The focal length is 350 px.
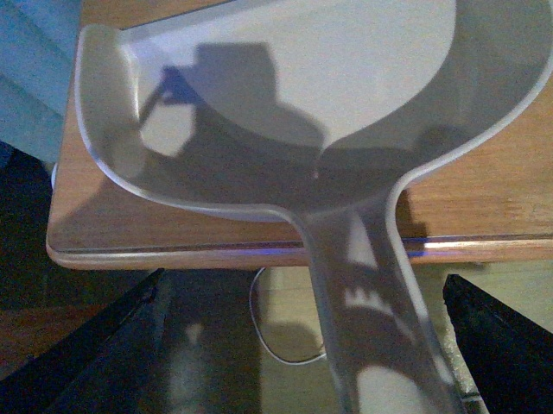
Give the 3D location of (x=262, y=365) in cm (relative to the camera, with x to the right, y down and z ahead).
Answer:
(-2.8, 29.6, 66.0)

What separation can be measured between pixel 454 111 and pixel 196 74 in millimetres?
149

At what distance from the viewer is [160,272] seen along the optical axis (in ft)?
0.331

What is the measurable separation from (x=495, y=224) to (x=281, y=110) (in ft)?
0.415

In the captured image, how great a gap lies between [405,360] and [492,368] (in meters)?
0.020

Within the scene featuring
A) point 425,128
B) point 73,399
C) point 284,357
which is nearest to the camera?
point 73,399

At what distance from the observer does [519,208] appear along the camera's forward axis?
167 millimetres

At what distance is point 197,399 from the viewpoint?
657 millimetres

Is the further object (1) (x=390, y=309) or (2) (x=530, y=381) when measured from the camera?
(1) (x=390, y=309)

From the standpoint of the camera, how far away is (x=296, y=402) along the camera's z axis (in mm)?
637

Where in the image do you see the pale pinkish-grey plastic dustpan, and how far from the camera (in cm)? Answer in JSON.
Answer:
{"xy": [260, 78], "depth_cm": 20.6}

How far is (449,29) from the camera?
191mm

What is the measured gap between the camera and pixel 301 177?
0.187 meters

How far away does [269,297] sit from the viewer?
2.262 ft

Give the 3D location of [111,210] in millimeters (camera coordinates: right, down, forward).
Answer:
(-95, 0, 198)

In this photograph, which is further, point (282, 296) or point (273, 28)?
point (282, 296)

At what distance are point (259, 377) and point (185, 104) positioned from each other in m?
0.588

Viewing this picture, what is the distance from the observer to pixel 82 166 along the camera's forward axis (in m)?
0.208
